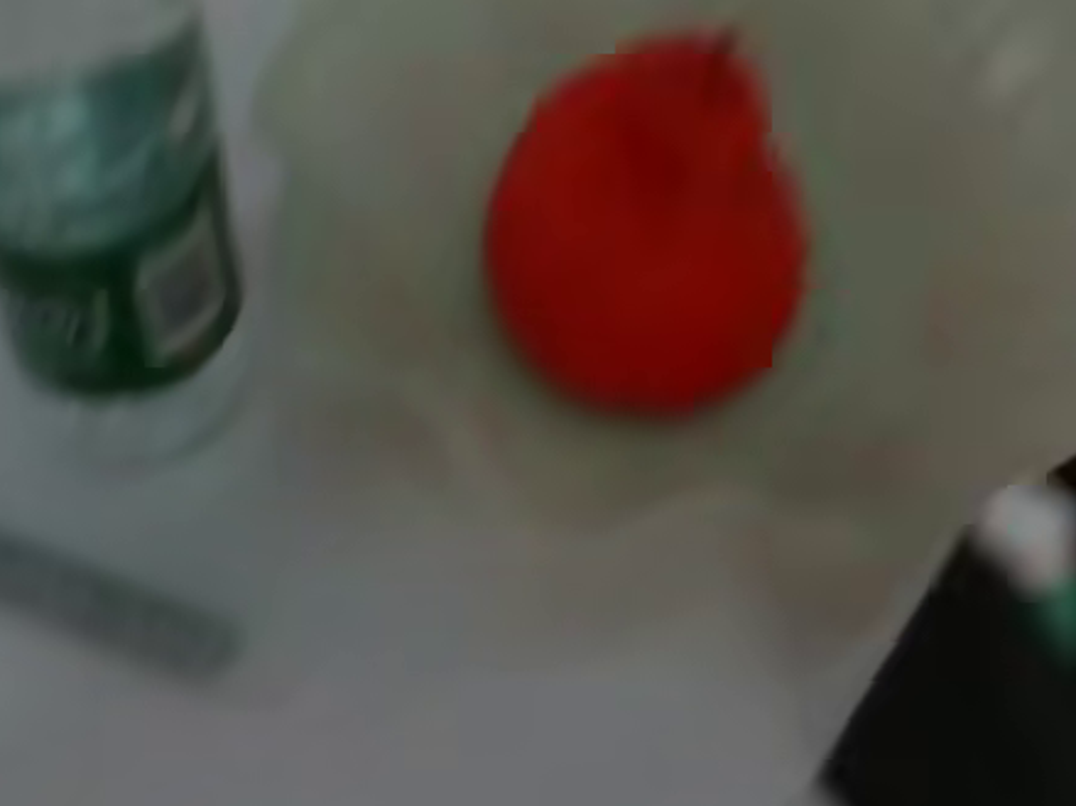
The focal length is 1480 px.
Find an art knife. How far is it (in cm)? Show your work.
Location: (18, 574)
Opposite edges: (10, 605), (36, 539)
Span in pixels = √((36 - 10)² + (605 - 539)²) = 71 px
Real span ≈ 1.8 cm
Distance from the camera = focal length × real span / span in pixels = 1480 × 1.8 / 71 = 37.5 cm
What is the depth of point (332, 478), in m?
0.388
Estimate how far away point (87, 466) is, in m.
0.390
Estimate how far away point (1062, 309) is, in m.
0.405
